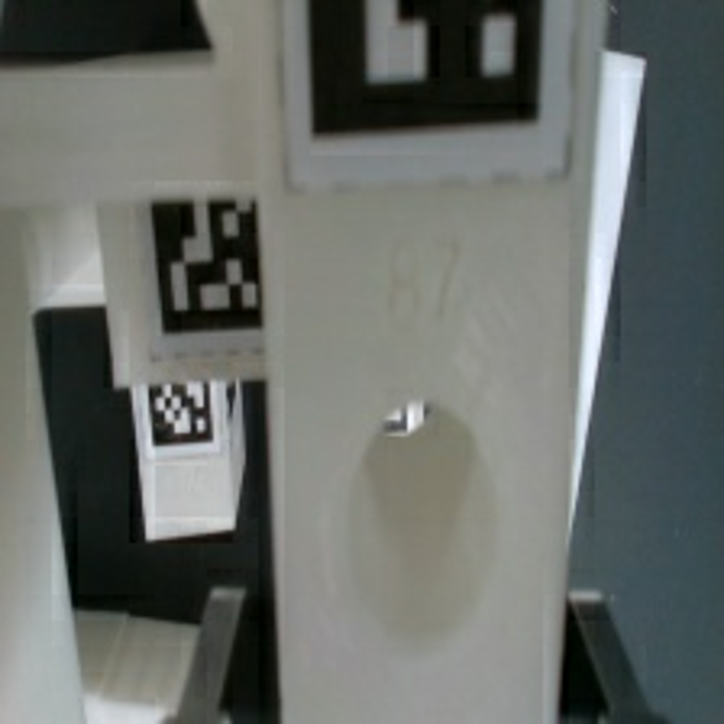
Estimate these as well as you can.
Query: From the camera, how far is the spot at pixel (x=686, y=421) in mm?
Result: 213
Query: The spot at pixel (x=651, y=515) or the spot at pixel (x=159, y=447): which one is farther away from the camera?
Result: spot at pixel (x=651, y=515)
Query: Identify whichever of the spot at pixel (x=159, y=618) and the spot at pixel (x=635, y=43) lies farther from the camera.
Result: spot at pixel (x=159, y=618)
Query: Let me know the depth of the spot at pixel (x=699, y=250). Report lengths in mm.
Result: 199
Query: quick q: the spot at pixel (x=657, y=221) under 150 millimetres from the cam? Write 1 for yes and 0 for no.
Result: 0
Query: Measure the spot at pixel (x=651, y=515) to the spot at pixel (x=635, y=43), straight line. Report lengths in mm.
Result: 112
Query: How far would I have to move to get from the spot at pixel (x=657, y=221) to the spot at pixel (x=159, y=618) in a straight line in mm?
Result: 223
